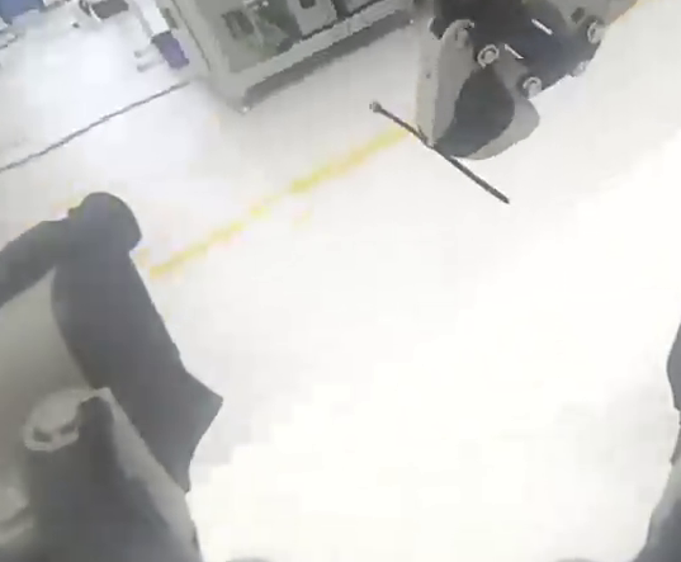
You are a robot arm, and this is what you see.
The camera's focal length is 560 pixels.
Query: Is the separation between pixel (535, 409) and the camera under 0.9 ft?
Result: No
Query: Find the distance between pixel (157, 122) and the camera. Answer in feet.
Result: About 12.2 ft
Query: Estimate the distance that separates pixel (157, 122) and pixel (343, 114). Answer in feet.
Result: About 5.1 ft
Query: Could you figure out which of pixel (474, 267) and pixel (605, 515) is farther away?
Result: Pixel (474, 267)
